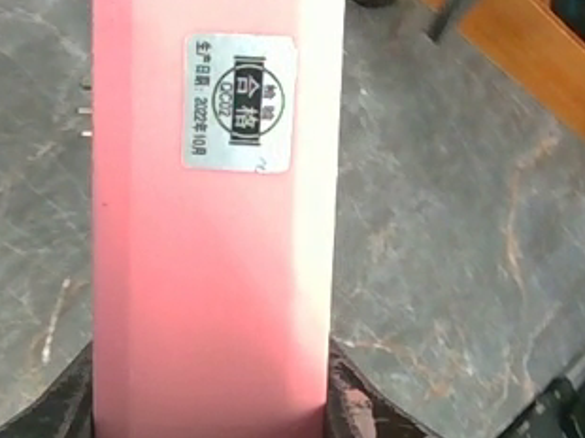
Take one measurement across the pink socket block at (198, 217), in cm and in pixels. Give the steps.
Physical size: about 2.9 cm
Endpoints: (95, 216), (332, 219)
Apparent size = sqrt((332 - 95)^2 + (219 - 216)^2) = 237 px
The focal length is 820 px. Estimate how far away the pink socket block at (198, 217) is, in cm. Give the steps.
Depth = focal length * physical size / apparent size = 820 * 2.9 / 237 = 10.0 cm
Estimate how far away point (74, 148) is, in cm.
32.4
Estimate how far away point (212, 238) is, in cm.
10.0
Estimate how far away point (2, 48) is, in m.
0.32
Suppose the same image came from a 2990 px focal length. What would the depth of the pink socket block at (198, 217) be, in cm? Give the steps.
Depth = focal length * physical size / apparent size = 2990 * 2.9 / 237 = 36.6 cm
